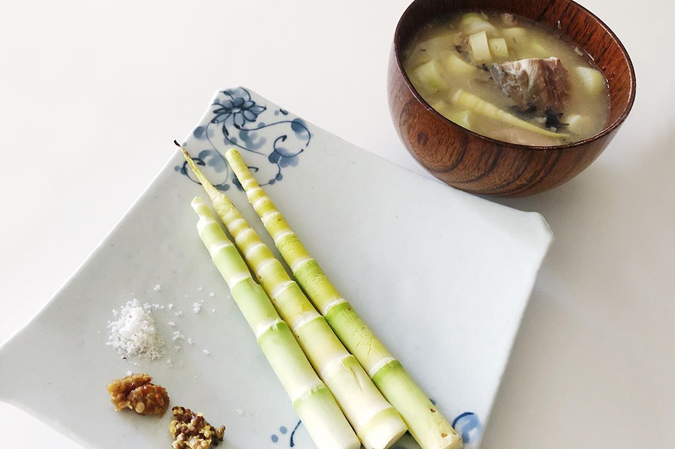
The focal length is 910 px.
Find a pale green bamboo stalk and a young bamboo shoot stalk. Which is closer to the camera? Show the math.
Pale green bamboo stalk: pixel (497, 113), depth: about 44.9 cm
Young bamboo shoot stalk: pixel (310, 332), depth: about 39.6 cm
Compare the depths: 39.6 < 44.9
Answer: young bamboo shoot stalk
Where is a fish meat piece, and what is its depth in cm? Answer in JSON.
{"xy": [533, 83], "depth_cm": 45.2}
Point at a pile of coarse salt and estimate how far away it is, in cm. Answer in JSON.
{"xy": [136, 332], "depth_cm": 39.2}
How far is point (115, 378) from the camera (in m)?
0.385
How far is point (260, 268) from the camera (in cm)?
41.8
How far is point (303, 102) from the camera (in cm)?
52.6
